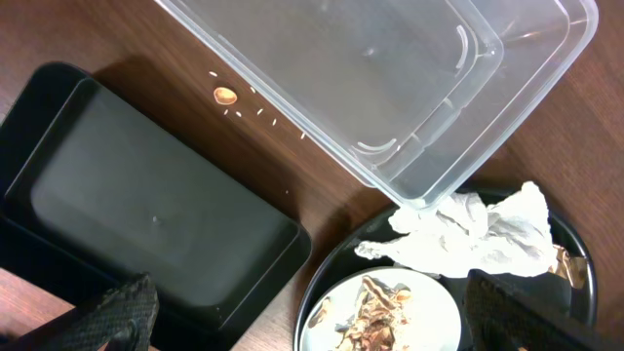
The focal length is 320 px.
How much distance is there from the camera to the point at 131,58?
28.2 cm

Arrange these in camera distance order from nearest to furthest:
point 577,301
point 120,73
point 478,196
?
point 120,73, point 478,196, point 577,301

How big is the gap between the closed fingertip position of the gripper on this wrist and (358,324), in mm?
295

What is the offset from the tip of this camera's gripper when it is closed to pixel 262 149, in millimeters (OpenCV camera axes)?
(-49, -60, 218)

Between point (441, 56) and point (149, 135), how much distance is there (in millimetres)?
290

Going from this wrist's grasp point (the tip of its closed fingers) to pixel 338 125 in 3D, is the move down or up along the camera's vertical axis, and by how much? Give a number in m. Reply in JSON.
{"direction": "up", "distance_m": 0.084}

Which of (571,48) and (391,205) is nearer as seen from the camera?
(571,48)

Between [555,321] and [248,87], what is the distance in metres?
0.283

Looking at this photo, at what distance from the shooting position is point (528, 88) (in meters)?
0.234

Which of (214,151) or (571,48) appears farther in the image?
(214,151)

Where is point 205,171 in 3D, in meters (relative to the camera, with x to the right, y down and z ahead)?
(-0.107, -0.005, 0.311)

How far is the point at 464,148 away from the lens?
0.797 ft

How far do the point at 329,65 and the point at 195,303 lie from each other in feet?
0.944

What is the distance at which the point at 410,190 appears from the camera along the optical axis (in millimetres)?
259

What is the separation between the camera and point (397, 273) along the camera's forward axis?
34.8 centimetres

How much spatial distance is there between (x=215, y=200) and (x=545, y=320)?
0.295 metres

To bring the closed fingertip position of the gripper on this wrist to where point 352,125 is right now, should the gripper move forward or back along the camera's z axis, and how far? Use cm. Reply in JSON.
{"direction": "forward", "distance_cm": 21.8}

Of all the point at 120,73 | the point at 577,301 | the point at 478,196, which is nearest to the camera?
the point at 120,73

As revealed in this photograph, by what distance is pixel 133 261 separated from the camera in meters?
0.327

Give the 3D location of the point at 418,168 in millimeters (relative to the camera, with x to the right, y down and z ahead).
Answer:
(97, -7, 293)

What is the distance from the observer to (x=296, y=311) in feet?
1.185

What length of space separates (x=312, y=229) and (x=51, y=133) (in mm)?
264

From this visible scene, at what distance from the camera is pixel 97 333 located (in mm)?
70

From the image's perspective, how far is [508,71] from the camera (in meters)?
0.281

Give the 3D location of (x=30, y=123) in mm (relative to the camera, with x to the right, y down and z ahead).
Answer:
(-246, -46, 272)

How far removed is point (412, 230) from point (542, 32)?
0.661 ft

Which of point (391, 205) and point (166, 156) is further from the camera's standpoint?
point (391, 205)
